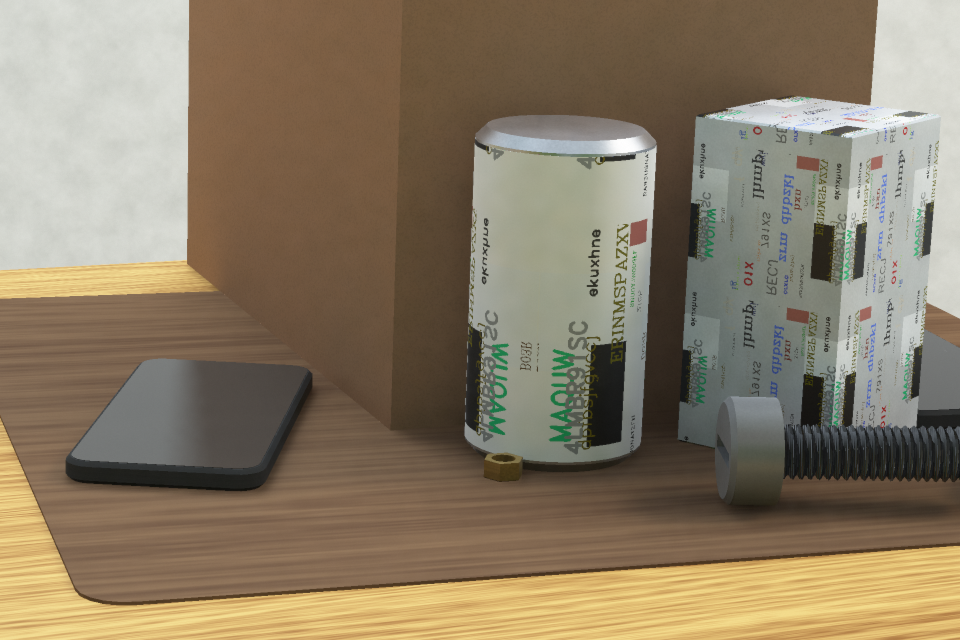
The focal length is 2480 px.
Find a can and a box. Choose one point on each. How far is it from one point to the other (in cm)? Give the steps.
Can: at (559, 290), depth ≈ 88.0 cm
Box: at (808, 262), depth ≈ 89.8 cm
Gap across the image ≈ 9.1 cm
Depth gap = 89.8 - 88.0 = 1.8 cm
Straight-line distance = √(gap across the image² + depth gap²) = √(9.1² + 1.8²) = 9.3 cm
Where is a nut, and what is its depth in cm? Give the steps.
Location: (503, 467)
Opposite edges: (484, 467), (521, 467)
Span in pixels = 521 - 484 = 37 px
Real span ≈ 1.3 cm
Depth = focal length · real span / span in pixels = 2480 · 1.3 / 37 = 87.1 cm
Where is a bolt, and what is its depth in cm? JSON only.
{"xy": [819, 452], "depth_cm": 86.3}
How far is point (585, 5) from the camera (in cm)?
93.4
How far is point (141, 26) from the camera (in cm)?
423.7
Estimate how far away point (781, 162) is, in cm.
89.7
